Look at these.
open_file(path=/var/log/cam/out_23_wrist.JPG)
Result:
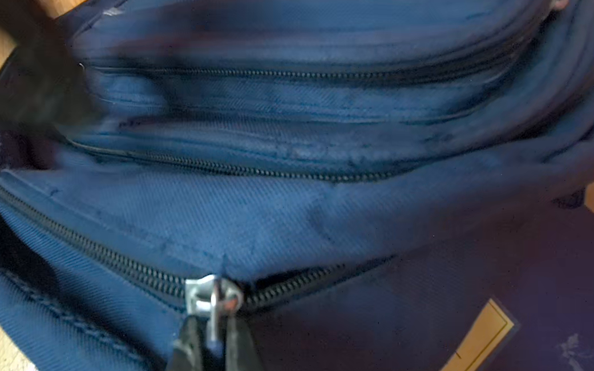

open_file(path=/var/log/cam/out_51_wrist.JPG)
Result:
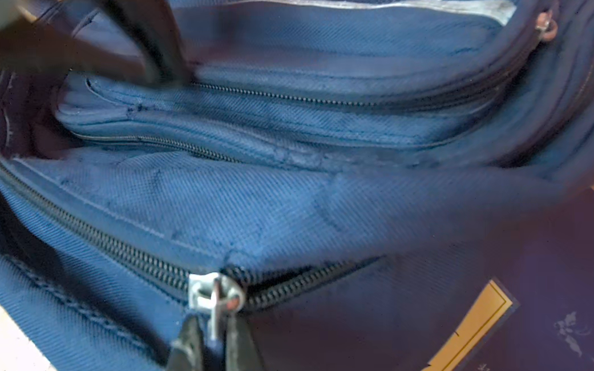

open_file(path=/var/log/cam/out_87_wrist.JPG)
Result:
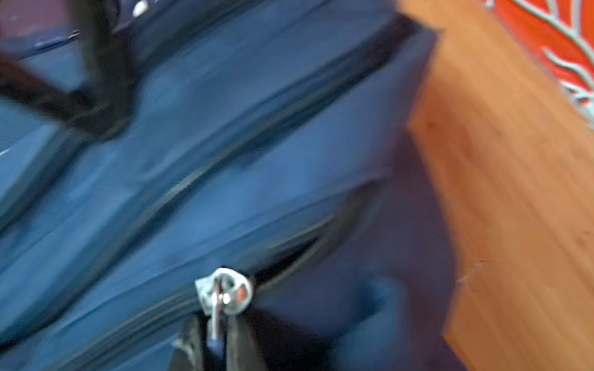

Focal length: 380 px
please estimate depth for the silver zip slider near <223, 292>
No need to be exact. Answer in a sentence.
The depth is 94 mm.
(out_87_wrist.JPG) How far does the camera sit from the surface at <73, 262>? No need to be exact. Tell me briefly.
125 mm.
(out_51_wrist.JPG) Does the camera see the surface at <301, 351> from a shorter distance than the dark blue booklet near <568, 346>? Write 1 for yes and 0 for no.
1
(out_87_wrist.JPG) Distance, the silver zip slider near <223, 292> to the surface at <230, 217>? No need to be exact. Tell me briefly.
Straight line: 29 mm.
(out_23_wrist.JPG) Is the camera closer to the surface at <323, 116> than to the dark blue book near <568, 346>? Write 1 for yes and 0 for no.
1
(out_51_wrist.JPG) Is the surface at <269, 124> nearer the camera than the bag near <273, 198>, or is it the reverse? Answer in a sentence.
The nearer one is the bag near <273, 198>.
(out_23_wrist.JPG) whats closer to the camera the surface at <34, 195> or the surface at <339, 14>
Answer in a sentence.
The surface at <34, 195> is in front.
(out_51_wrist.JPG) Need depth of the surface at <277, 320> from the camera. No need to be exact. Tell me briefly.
98 mm from the camera.
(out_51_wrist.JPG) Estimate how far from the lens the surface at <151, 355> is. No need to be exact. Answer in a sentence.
I'd estimate 102 mm.
